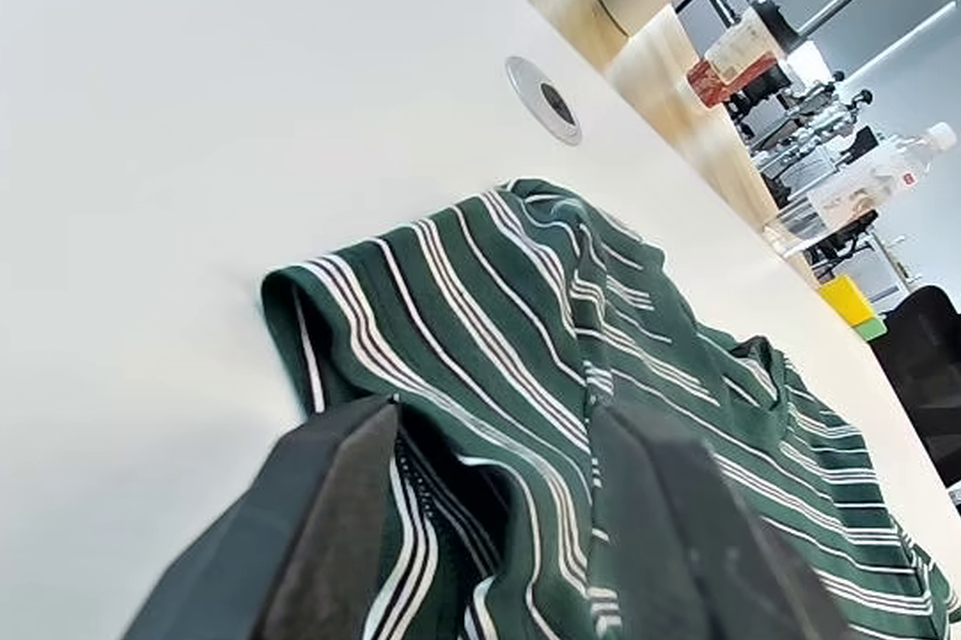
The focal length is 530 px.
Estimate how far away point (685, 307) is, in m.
0.280
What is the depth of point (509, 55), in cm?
30.3
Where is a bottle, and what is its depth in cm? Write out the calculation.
Location: (899, 160)
Edges: (847, 166), (873, 206)
Size in the image = √((873 − 847)² + (206 − 166)²) = 48 px
Physical size ≈ 5.5 cm
Depth = focal length × physical size / size in the image = 530 × 5.5 / 48 = 60.7 cm
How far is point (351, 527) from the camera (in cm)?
7.5
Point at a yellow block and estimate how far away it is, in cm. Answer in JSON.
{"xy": [841, 293], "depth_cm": 65.8}
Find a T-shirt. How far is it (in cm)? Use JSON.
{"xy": [513, 311], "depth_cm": 18.0}
